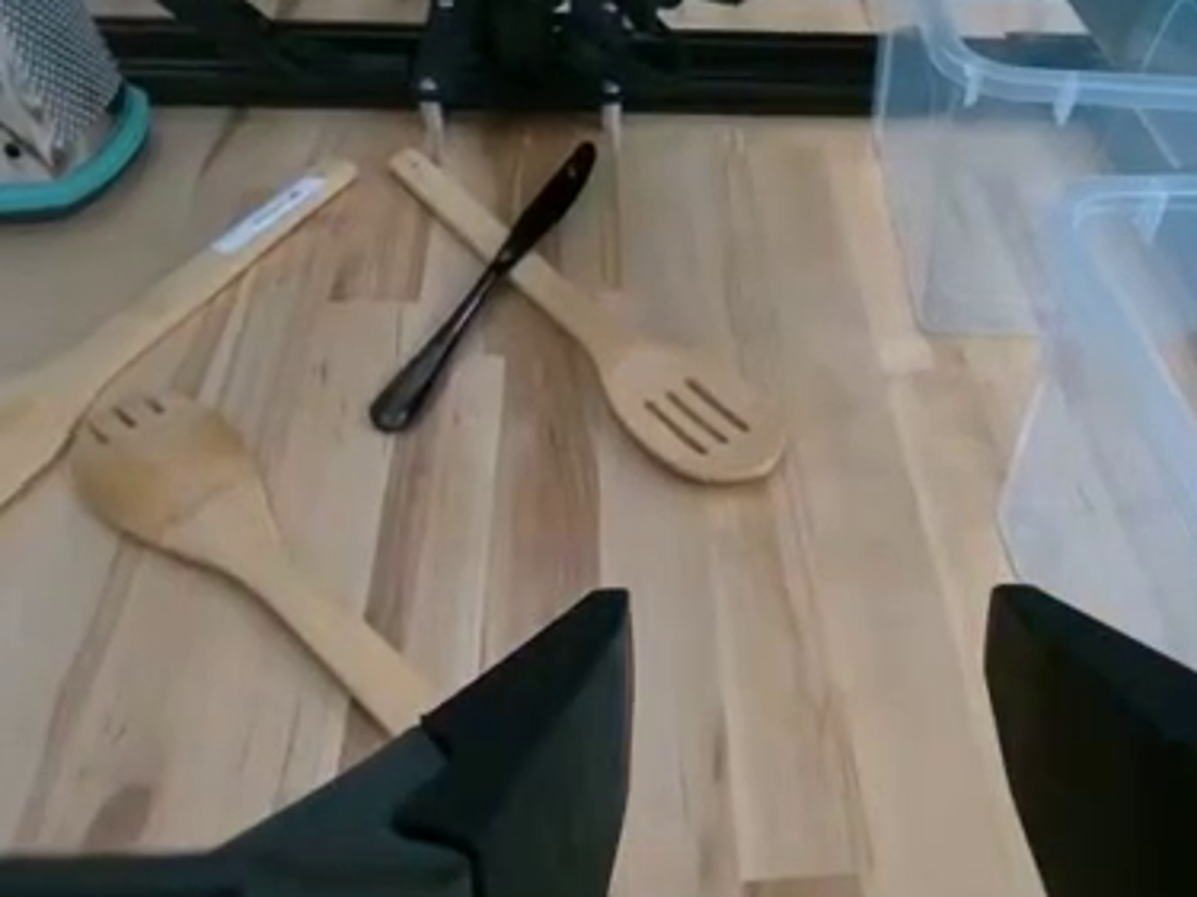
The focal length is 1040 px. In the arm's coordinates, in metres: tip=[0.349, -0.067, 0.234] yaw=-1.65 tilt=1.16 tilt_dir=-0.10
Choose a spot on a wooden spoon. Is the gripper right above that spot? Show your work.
Wooden spoon: at (167, 477)
Where the gripper would land: below the picture
Offset right in the picture ≈ -0.225 m
Offset up in the picture ≈ 0.224 m
Picture right, in the arm's axes = (cos(yaw), sin(yaw)) = (cos(-1.65), sin(-1.65)) = (-0.079, -0.997)
Picture up, in the arm's axes = (-sin(yaw), cos(yaw)) = (0.997, -0.079)
Move = offset right × picture right + offset up × picture up = -0.225 × (-0.079, -0.997) + 0.224 × (0.997, -0.079) = (0.241, 0.207) m
New position = tip + move = (0.349, -0.067) + (0.241, 0.207) = (0.590, 0.140) m
Distance to move = √(0.241² + 0.207²) = 0.318 m
Lined up (within 0.02 m)? 0.318 ≥ 0.02, so no
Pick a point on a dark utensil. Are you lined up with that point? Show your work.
Dark utensil: at (400, 403)
Where the gripper would land: below the picture
Offset right in the picture ≈ -0.146 m
Offset up in the picture ≈ 0.281 m
Picture right, in the arm's axes = (cos(yaw), sin(yaw)) = (cos(-1.65), sin(-1.65)) = (-0.079, -0.997)
Picture up, in the arm's axes = (-sin(yaw), cos(yaw)) = (0.997, -0.079)
Move = offset right × picture right + offset up × picture up = -0.146 × (-0.079, -0.997) + 0.281 × (0.997, -0.079) = (0.292, 0.123) m
New position = tip + move = (0.349, -0.067) + (0.292, 0.123) = (0.641, 0.056) m
Distance to move = √(0.292² + 0.123²) = 0.317 m
Lined up (within 0.02 m)? 0.317 ≥ 0.02, so no
